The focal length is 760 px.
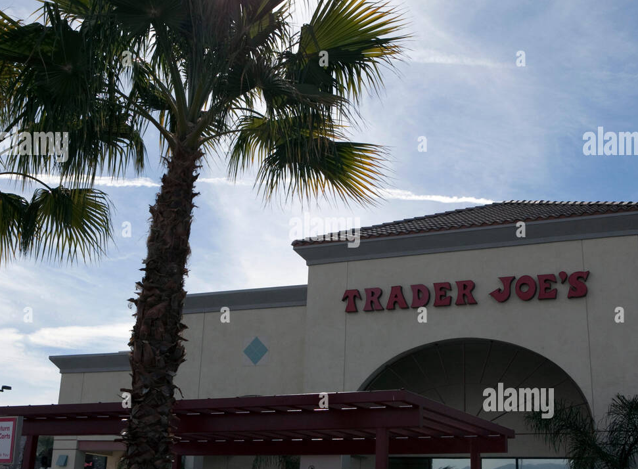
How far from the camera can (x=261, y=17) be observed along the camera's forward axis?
10.4 meters

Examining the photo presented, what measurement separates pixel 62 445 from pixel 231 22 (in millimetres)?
19606

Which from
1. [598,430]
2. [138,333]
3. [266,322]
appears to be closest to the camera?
[138,333]

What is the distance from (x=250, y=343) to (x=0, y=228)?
975cm

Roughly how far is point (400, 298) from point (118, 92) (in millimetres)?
10980

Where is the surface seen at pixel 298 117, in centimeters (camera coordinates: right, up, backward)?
(-29, 165, -1086)

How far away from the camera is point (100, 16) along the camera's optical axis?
943 cm

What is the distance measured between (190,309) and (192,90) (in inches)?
539

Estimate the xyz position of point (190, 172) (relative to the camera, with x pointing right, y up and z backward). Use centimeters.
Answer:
(-170, 82, -1020)

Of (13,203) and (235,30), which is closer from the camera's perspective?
(235,30)

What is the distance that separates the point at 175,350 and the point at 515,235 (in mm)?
11331

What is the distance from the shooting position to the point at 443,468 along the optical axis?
20765 millimetres

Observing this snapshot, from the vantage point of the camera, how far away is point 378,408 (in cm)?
1128

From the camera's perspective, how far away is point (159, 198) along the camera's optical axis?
394 inches

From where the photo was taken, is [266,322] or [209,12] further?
[266,322]

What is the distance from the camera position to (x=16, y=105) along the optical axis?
10.6m

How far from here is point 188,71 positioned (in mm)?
10258

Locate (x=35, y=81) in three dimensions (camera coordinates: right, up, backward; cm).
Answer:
(-374, 201, -1019)

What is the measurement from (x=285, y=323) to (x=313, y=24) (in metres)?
11.8

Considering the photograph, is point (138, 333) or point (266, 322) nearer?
point (138, 333)

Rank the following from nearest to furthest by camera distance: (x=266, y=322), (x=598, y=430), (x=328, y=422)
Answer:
(x=328, y=422) → (x=598, y=430) → (x=266, y=322)

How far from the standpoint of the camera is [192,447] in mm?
15797

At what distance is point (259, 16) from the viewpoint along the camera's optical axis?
10356 millimetres
